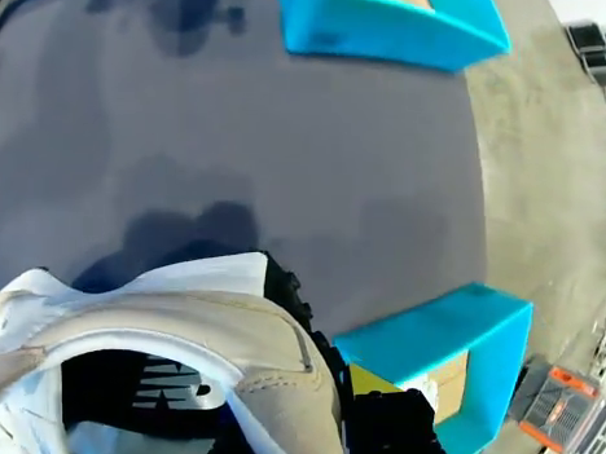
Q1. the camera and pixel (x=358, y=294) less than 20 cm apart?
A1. No.

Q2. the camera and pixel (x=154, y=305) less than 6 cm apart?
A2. No.

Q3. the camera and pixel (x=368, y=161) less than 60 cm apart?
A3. Yes.

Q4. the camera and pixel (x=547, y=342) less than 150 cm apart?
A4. No.

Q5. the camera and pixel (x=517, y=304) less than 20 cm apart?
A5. No.

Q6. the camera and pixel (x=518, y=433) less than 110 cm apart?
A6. No.

